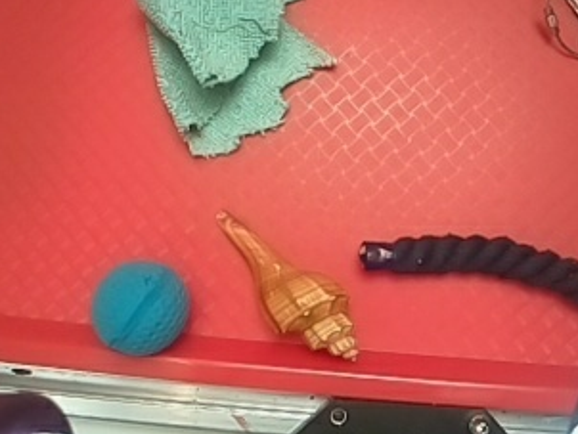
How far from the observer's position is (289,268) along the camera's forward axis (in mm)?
292

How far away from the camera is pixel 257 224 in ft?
0.999

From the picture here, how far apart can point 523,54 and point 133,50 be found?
0.633ft

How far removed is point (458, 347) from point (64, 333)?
0.610 feet

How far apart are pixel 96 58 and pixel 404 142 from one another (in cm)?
15.9

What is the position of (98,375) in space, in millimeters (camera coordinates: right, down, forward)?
(-90, 75, 300)

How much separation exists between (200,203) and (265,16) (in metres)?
0.094

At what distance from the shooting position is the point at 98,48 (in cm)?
31.7

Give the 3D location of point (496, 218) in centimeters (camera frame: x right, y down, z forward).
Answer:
(9.8, 0.1, 29.6)

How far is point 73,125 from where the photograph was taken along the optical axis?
0.315 m

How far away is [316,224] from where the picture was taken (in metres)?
0.302

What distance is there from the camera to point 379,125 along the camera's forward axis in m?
0.303

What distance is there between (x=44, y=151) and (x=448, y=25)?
0.210 m

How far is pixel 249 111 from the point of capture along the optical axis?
12.02 inches

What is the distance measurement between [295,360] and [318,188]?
0.081 meters

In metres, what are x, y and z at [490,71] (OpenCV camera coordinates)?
(0.098, -0.070, 0.301)

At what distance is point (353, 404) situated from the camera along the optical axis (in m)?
0.278

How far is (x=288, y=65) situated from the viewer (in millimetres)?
305
